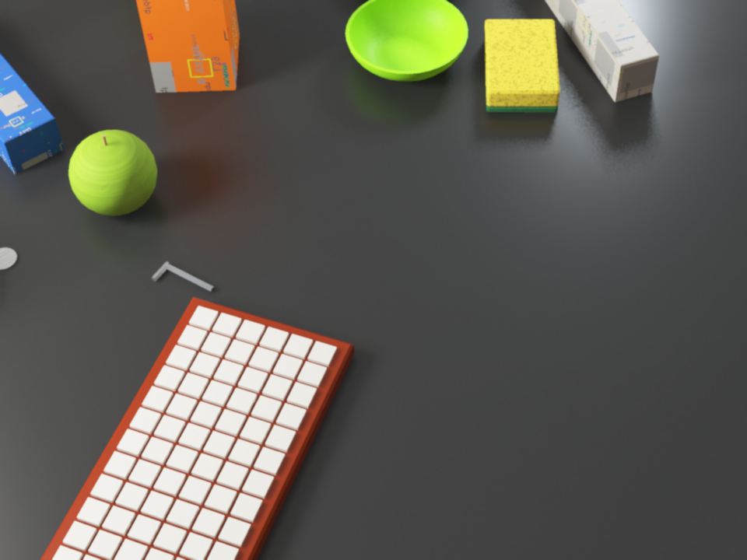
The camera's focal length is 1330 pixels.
distance the hex key seen at (x=182, y=274) to the bowl seen at (x=406, y=37): 32 centimetres
est. distance the surface at (x=12, y=257) to the sponge seen at (x=521, y=65): 45 centimetres
sensor-to-bowl seen at (x=406, y=37) distance: 119 centimetres
distance the surface at (x=503, y=505) to the surface at (x=209, y=105): 45 centimetres
the hex key seen at (x=182, y=274) depth value: 103 centimetres
